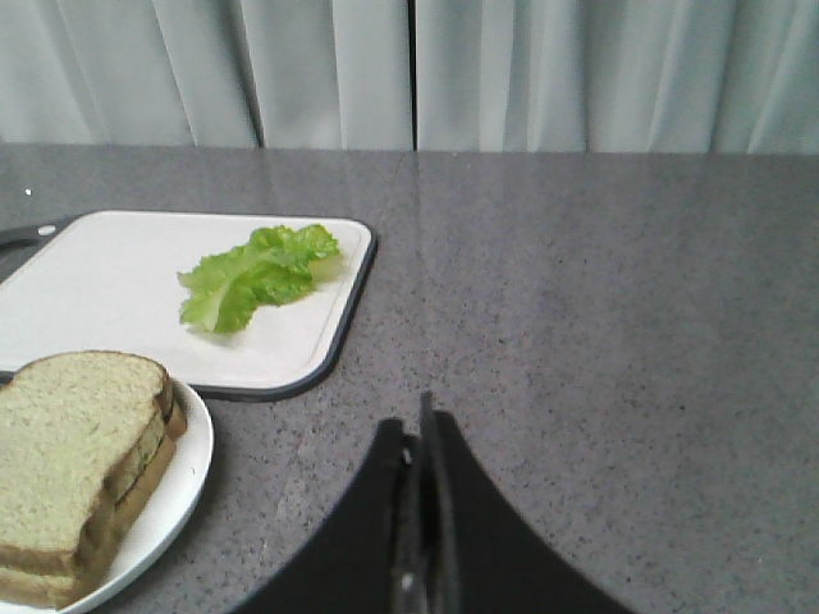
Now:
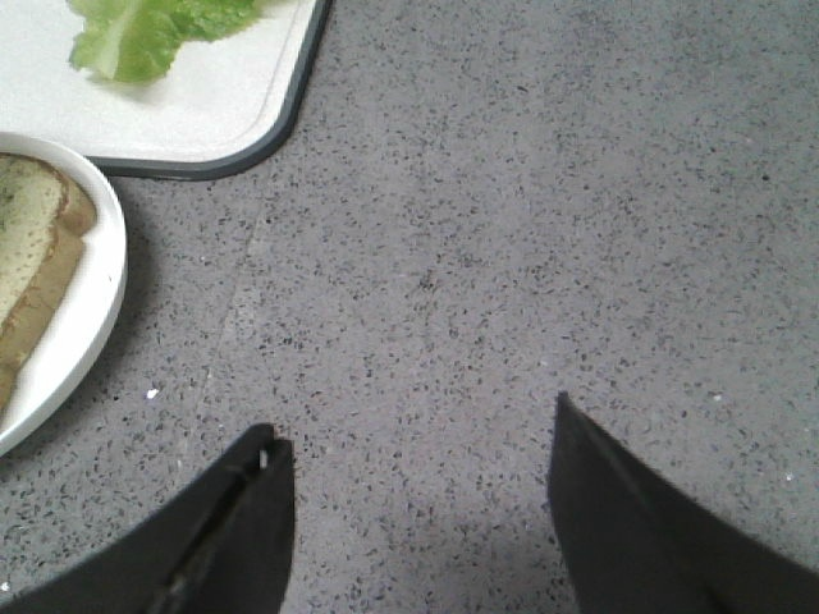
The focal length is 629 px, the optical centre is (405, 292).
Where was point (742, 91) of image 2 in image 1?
[662, 347]
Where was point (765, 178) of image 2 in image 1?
[682, 408]
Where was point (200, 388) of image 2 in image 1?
[257, 554]
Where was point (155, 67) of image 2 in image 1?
[238, 322]
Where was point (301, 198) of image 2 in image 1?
[339, 415]
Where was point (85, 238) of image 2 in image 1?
[177, 441]
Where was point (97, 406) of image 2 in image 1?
[177, 567]
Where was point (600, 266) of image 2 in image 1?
[562, 468]
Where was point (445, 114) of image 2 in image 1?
[446, 358]
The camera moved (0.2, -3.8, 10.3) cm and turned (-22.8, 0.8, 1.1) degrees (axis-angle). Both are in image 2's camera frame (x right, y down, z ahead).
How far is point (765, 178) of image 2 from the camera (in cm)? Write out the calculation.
Match in image 1: (682, 408)
Lens distortion: small
With the camera's turn undone = (682, 408) rotated by (22.8, -0.8, -1.1) degrees = (674, 149)
Parallax in x = 674 - 765 = -91 px
Pixels from centre = 674 - 405 = 269 px
Depth = (focal length · move right - pixels from centre · move ahead) / parallax = (629 · 0.2 - 269 · 10.3) / (-91) = (125.8 - 2770.7) / (-91) = -2644.9 / (-91) = 29.1 cm
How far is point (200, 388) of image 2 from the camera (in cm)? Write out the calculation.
Match in image 1: (257, 554)
Lens distortion: small
With the camera's turn undone = (257, 554) rotated by (22.8, -0.8, -1.1) degrees = (262, 293)
Parallax in y = 293 - 388 = -95 px
Pixels from centre = 293 - 292 = 1 px
Depth = (focal length · move down - pixels from centre · move ahead) / parallax = (629 · (-3.8) - 1 · 10.3) / (-95) = (-2390.2 - 10.3) / (-95) = -2400.5 / (-95) = 25.3 cm
